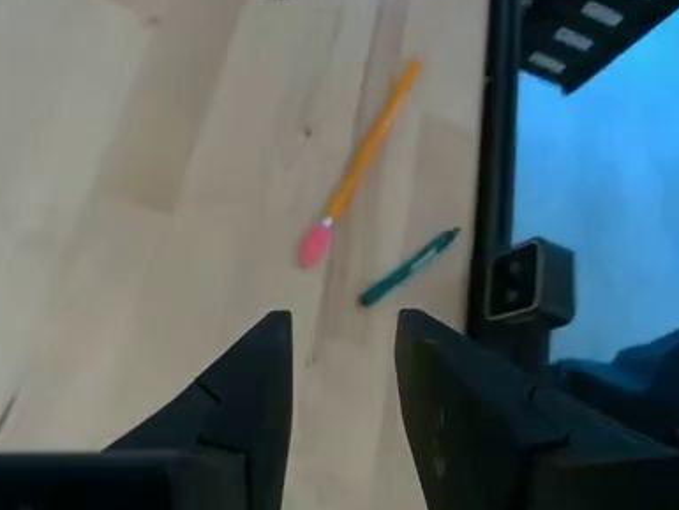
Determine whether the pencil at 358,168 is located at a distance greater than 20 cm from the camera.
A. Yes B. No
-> A
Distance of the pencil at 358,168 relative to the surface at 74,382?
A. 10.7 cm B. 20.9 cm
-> B
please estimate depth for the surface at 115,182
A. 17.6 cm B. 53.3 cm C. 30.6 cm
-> C
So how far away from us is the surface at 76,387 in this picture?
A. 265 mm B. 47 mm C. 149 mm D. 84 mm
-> A
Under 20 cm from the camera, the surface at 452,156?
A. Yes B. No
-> B
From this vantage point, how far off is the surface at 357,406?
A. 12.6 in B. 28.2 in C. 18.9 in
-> A
